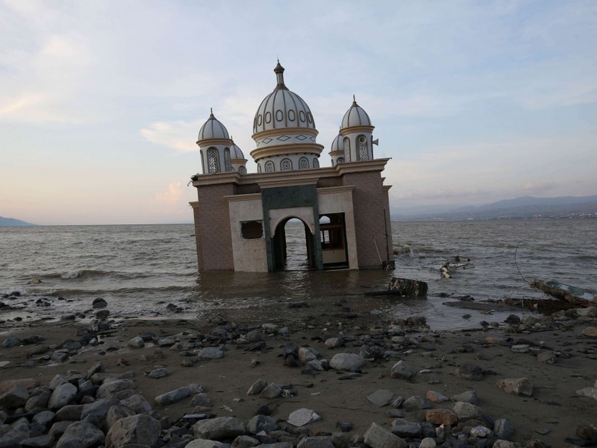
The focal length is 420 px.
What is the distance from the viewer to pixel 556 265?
73.4 feet

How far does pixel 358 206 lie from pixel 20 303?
14571 mm

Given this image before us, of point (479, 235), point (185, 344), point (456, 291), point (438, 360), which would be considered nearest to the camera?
point (438, 360)

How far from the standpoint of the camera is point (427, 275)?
1975 cm

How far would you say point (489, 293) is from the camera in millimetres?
14691

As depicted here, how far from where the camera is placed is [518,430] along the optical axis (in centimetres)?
419

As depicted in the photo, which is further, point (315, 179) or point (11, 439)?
point (315, 179)

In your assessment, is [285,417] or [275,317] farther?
[275,317]

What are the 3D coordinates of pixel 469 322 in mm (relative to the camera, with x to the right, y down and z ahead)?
(4139, 2372, 10078)

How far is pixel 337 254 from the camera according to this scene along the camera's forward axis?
2250cm

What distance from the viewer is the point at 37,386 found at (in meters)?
5.65

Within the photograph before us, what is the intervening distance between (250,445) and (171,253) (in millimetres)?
37785

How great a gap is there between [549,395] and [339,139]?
26991mm

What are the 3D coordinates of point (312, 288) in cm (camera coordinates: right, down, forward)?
(53, 242, 1581)

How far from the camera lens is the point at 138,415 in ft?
13.5

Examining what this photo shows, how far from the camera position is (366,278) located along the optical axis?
58.0 feet

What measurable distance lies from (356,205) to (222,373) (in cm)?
1517

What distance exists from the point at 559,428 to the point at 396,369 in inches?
79.7

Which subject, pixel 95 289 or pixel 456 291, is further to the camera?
pixel 95 289

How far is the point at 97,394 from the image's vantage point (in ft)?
17.4

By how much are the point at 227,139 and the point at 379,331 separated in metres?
17.2

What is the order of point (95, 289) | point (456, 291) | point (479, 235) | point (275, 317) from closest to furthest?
point (275, 317) < point (456, 291) < point (95, 289) < point (479, 235)

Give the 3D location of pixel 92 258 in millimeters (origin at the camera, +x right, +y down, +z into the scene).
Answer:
(-17744, 2949, 35879)
